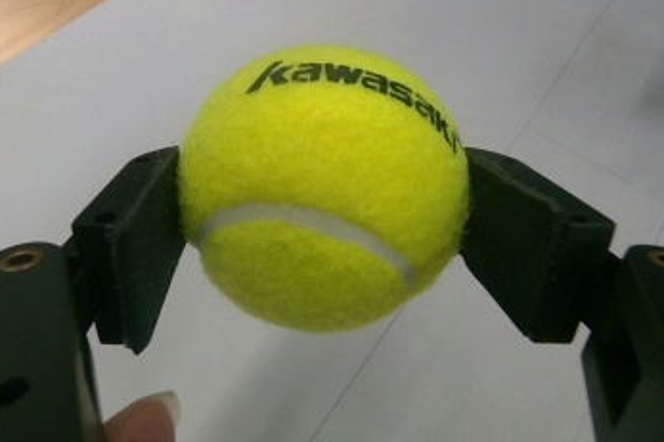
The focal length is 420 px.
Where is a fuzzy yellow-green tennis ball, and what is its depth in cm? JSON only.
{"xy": [322, 186], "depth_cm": 8.2}
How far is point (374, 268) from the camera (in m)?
0.087
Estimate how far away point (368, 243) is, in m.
0.085
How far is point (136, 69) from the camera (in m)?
0.280
